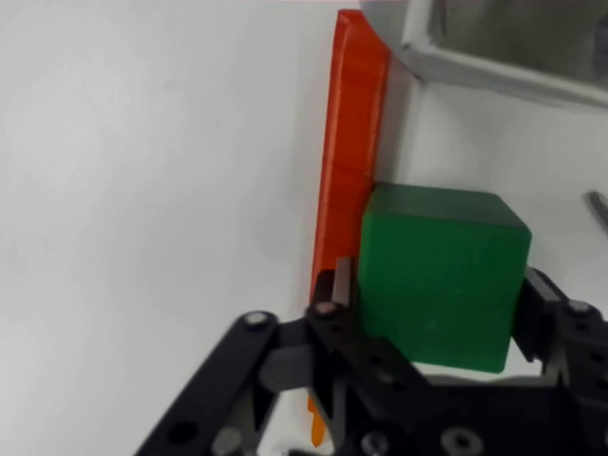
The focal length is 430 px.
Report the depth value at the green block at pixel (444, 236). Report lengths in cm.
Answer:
Estimated at 13.6 centimeters.
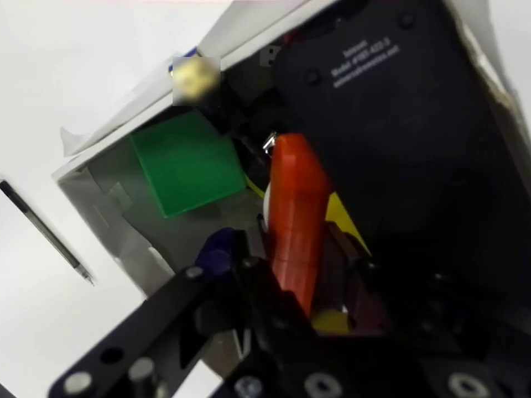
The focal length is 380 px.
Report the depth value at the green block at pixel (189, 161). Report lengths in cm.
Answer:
Estimated at 19.0 centimeters.
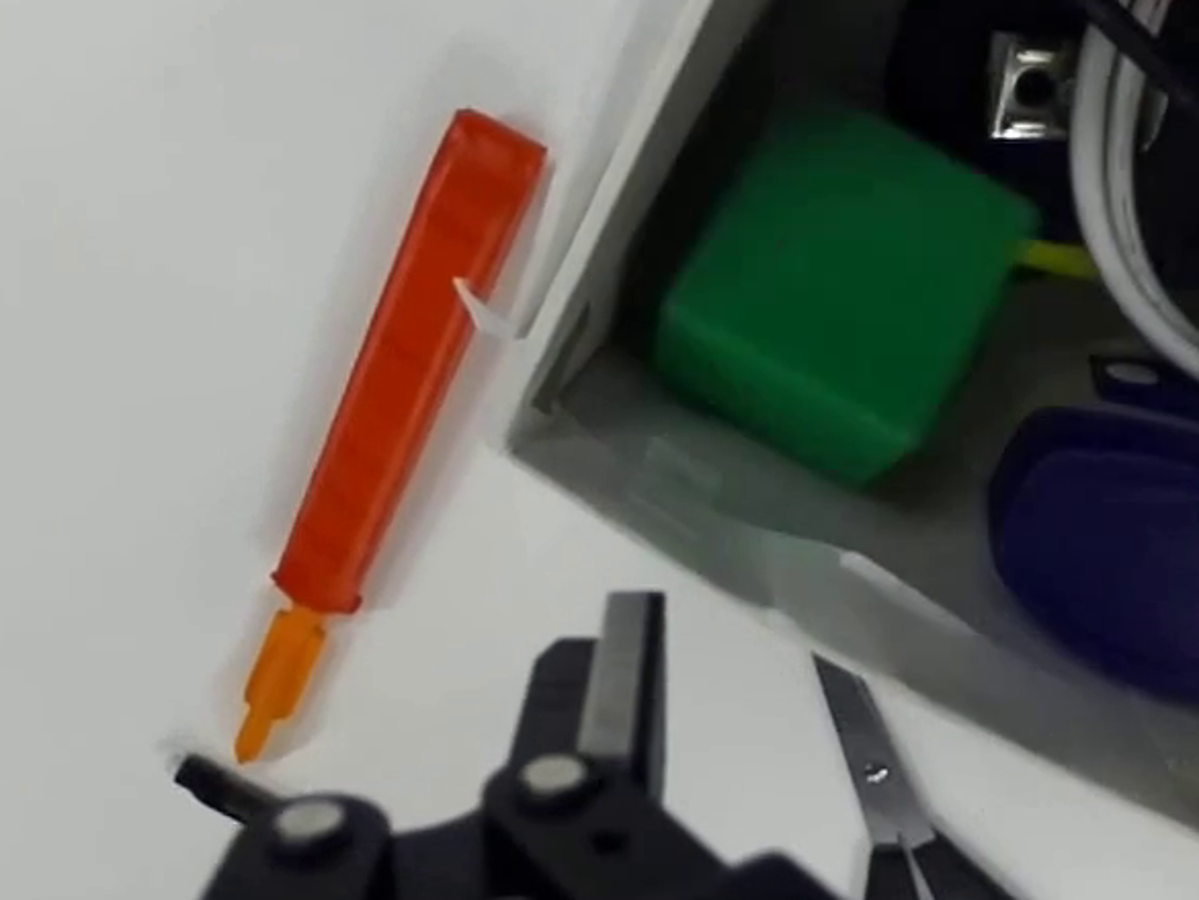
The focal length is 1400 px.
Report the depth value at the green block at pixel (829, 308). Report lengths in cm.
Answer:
Estimated at 25.3 centimeters.
